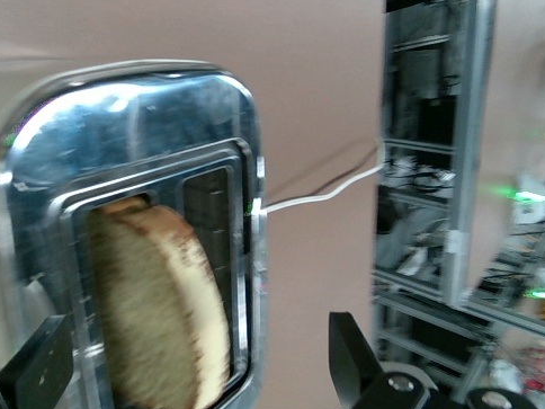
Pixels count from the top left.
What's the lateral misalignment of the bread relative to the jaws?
left: 19 millimeters
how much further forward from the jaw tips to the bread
24 millimeters
